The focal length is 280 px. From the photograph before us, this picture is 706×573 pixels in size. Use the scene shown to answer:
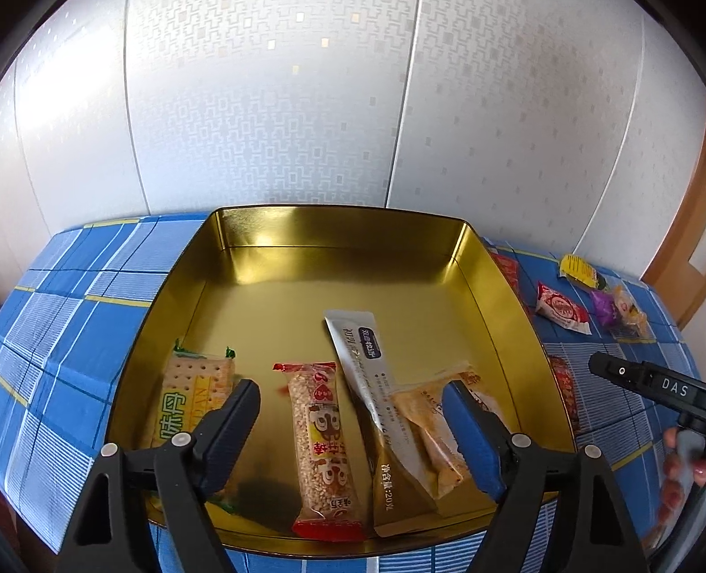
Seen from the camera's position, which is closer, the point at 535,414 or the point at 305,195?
the point at 535,414

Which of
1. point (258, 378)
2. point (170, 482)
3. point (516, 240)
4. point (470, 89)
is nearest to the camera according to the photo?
point (170, 482)

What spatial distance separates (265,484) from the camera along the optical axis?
13.1cm

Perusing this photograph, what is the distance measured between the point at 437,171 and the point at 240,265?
280 mm

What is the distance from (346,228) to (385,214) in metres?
0.045

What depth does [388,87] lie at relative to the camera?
270 mm

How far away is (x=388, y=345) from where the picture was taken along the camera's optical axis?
21.9 centimetres

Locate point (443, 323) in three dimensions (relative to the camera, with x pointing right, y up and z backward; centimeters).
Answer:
(8.3, -3.3, -24.2)

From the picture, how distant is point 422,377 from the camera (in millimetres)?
200

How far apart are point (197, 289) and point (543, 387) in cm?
30.1

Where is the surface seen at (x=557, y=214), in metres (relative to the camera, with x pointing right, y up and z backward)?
(0.355, 0.132, -0.371)

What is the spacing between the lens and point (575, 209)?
35.9 cm

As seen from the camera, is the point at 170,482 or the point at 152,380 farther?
the point at 152,380

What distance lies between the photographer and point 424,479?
0.426 ft

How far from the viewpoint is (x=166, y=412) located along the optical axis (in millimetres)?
127

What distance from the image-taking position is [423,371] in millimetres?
204

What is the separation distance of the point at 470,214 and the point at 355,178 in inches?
7.20

